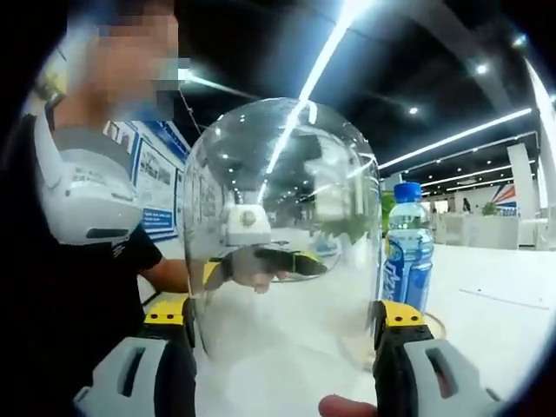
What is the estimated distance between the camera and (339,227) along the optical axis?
76 mm

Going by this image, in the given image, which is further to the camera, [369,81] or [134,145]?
[369,81]

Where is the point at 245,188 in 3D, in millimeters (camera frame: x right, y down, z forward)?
(-17, -11, 78)

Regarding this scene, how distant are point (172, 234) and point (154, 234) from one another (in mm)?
628

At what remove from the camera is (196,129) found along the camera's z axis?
3254 millimetres

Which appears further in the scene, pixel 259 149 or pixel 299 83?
pixel 299 83

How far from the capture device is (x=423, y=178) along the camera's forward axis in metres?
4.252

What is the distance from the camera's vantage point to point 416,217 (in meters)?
0.177

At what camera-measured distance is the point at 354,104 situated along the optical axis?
2.537 meters

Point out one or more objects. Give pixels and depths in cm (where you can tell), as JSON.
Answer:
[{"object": "cover", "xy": [282, 191], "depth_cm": 7.6}, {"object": "white table", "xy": [487, 330]}, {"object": "bottle", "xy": [409, 252], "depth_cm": 17.3}]

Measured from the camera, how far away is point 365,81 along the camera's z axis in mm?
1957

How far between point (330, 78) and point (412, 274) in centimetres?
279.6

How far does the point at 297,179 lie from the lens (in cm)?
7.7

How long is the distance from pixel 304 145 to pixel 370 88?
9.931 feet

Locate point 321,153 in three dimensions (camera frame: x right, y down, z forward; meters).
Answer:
(0.016, -0.028, 0.079)

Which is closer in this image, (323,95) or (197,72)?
(197,72)

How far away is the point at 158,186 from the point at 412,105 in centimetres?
417.0

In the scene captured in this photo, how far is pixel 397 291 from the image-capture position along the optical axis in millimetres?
180
